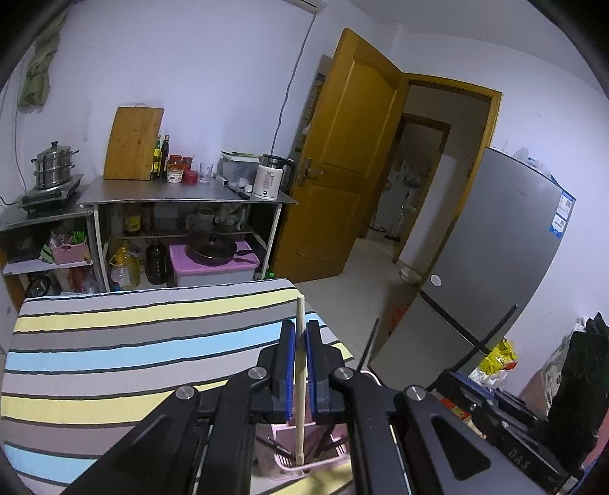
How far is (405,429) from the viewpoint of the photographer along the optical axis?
2.23 inches

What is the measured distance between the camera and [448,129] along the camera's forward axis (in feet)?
6.762

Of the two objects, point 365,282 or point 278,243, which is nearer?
point 278,243

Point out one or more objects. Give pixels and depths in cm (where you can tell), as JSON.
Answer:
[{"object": "grey fridge", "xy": [495, 267], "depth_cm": 72.9}, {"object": "black chopstick", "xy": [371, 343]}, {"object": "steel shelf", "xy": [183, 194], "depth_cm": 100.5}, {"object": "kettle", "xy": [268, 181], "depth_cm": 117.8}, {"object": "pale wooden chopstick", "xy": [301, 385]}, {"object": "open yellow door", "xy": [343, 171], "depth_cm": 154.7}]

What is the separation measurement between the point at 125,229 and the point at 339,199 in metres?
1.486

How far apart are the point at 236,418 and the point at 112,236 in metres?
1.485

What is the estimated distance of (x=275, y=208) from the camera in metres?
1.365

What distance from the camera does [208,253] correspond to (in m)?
1.250

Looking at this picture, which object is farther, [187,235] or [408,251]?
[408,251]

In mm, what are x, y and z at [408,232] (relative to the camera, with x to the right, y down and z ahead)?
(1397, -446, 2817)

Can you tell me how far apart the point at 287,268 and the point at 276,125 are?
1065mm

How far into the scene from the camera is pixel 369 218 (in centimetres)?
328.8

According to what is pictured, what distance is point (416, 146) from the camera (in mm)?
2891

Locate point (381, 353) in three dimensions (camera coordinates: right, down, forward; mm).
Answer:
(475, 519, 1261)

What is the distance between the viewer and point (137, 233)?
1158 millimetres

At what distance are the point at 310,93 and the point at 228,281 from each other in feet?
4.787

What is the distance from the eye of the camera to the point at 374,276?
2475 millimetres

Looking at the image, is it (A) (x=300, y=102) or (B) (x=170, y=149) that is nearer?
(B) (x=170, y=149)
